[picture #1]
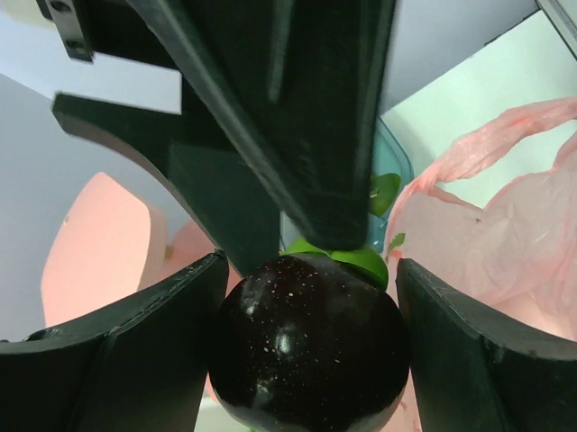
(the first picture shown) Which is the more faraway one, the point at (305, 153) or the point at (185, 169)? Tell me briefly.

The point at (185, 169) is the farther one.

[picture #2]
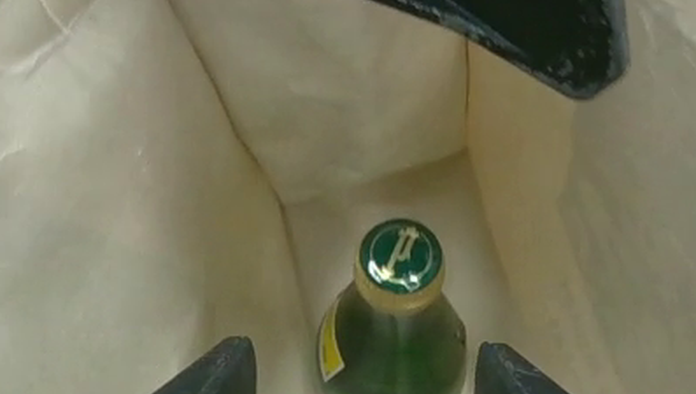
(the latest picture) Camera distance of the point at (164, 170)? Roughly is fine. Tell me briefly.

Maybe 28 cm.

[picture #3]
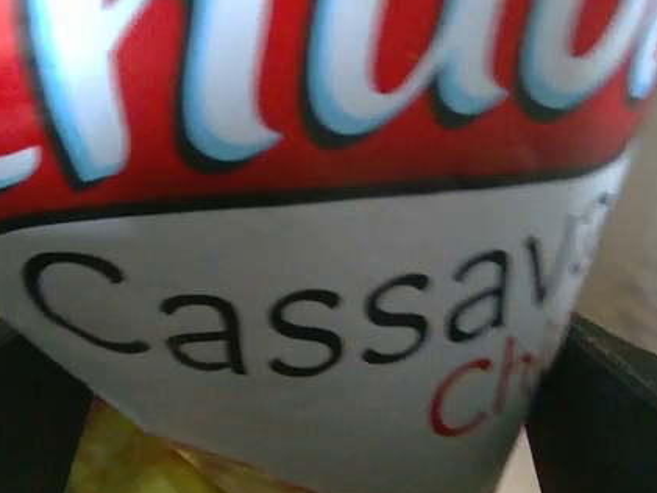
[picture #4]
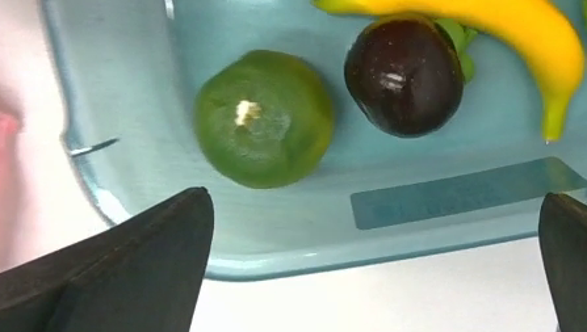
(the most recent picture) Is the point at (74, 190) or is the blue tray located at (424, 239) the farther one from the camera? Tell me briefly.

Looks like the point at (74, 190).

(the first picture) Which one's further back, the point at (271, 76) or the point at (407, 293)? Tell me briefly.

The point at (407, 293) lies farther out.

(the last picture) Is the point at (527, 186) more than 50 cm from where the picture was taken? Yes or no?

no

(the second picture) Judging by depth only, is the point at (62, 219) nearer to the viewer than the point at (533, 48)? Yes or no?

no

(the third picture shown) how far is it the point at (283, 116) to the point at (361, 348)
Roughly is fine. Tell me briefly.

3 cm

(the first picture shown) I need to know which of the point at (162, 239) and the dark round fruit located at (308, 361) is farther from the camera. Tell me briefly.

I think the point at (162, 239).

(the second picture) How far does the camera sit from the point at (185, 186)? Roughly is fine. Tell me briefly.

It's 29 cm away.

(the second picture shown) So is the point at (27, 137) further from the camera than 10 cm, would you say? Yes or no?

yes

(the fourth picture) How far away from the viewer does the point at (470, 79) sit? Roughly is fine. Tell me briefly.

Estimated at 33 cm.

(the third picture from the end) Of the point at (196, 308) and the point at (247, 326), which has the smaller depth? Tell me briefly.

Pretty sure it's the point at (196, 308).

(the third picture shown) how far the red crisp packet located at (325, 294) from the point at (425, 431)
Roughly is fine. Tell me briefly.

Roughly 3 cm in a straight line.

